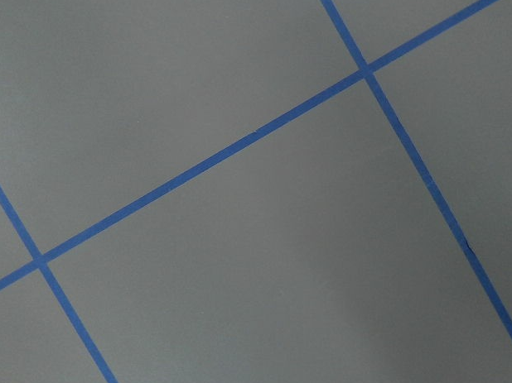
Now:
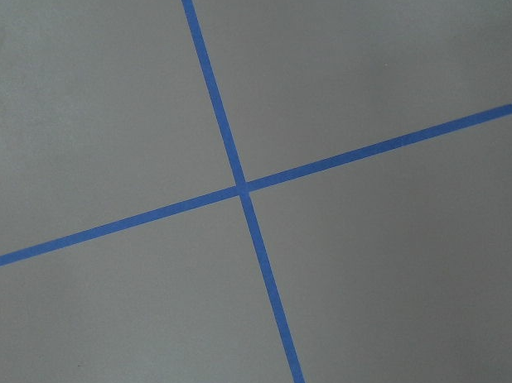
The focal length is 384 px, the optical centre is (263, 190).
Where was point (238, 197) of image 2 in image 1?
[38, 270]
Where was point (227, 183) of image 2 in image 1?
[25, 260]
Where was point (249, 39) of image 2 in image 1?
[10, 125]
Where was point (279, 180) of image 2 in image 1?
[70, 246]
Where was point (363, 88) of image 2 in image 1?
[123, 146]
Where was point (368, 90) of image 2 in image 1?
[128, 148]
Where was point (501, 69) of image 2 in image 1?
[240, 101]
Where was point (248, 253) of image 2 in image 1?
[60, 317]
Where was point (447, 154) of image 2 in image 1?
[211, 188]
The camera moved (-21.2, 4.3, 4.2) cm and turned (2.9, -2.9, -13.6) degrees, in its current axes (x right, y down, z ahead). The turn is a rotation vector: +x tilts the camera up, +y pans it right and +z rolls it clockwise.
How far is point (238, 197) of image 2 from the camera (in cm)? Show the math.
Same point in image 1: (38, 270)
Lens distortion: small
With the camera's turn undone = (38, 270) rotated by (-2.9, 2.9, 13.6) degrees = (47, 236)
Shift in x = 47 - 238 = -191 px
Pixels from centre = 47 - 263 = -216 px
Depth = (focal length * move right - pixels from centre * move ahead) / shift = (384 * (-21.2) - (-216) * 4.2) / (-191) = (-8140.8 - (-907.2)) / (-191) = -7233.6 / (-191) = 37.9 cm
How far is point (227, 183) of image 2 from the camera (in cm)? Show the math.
Same point in image 1: (25, 260)
Lens distortion: small
With the camera's turn undone = (25, 260) rotated by (-2.9, 2.9, 13.6) degrees = (38, 223)
Shift in x = 38 - 227 = -189 px
Pixels from centre = 38 - 263 = -225 px
Depth = (focal length * move right - pixels from centre * move ahead) / shift = (384 * (-21.2) - (-225) * 4.2) / (-189) = (-8140.8 - (-945)) / (-189) = -7195.8 / (-189) = 38.1 cm
